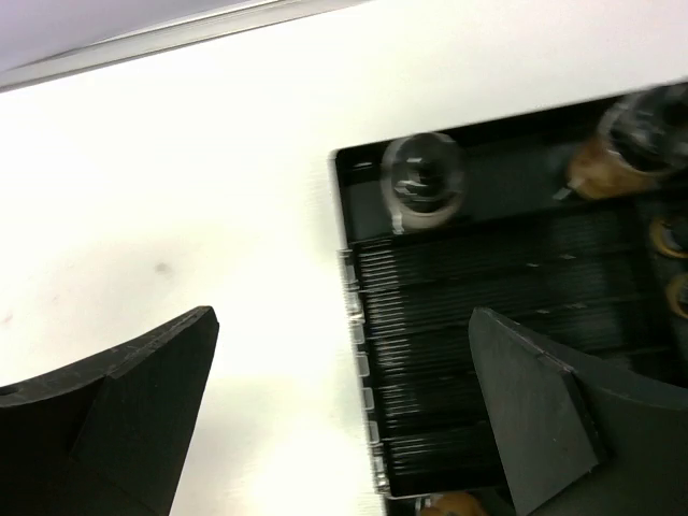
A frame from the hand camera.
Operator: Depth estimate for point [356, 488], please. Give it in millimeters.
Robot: 387 mm
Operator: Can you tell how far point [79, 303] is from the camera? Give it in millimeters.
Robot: 459 mm
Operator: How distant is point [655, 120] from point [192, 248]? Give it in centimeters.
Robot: 41.4 cm
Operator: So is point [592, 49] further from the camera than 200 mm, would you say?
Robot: Yes
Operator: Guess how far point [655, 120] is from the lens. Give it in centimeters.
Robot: 28.5 cm
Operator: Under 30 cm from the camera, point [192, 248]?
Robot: No
